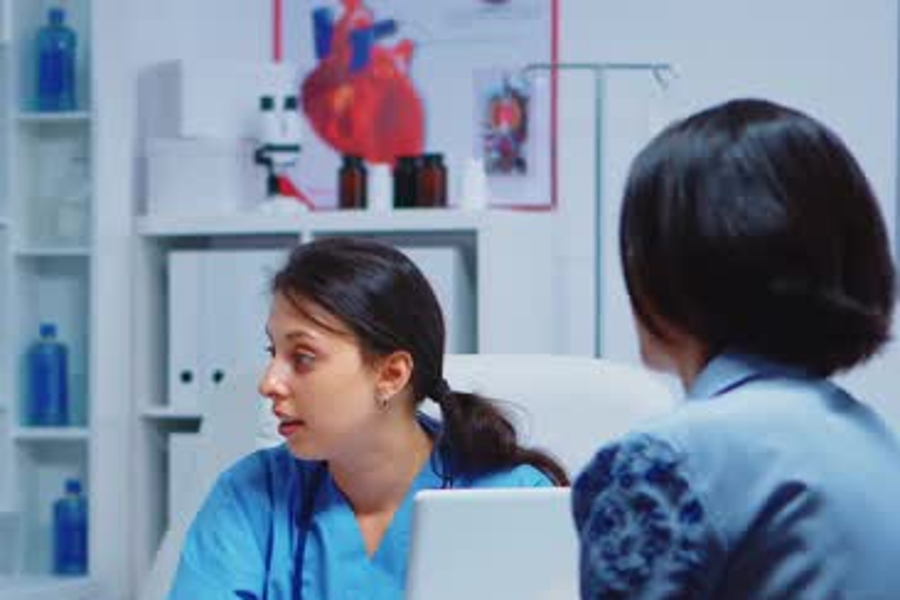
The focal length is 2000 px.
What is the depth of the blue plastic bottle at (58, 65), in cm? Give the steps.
Opposite edges: (55, 5), (55, 112)
Actual size ≈ 26.4 cm
Size in the image = 112 - 5 = 107 px
Distance from the camera = focal length · actual size / size in the image = 2000 · 26.4 / 107 = 493.5 cm
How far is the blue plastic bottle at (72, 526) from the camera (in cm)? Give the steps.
Opposite edges: (70, 478), (69, 575)
Actual size ≈ 24.0 cm
Size in the image = √((70 - 69)² + (575 - 478)²) = 97 px
Distance from the camera = focal length · actual size / size in the image = 2000 · 24.0 / 97 = 494.8 cm
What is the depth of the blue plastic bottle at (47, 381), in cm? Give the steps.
Opposite edges: (47, 322), (47, 427)
Actual size ≈ 26.0 cm
Size in the image = 427 - 322 = 105 px
Distance from the camera = focal length · actual size / size in the image = 2000 · 26.0 / 105 = 495.2 cm
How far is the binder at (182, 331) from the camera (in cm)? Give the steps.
Opposite edges: (186, 250), (181, 413)
Actual size ≈ 40.2 cm
Size in the image = √((186 - 181)² + (413 - 250)²) = 163 px
Distance from the camera = focal length · actual size / size in the image = 2000 · 40.2 / 163 = 493.3 cm
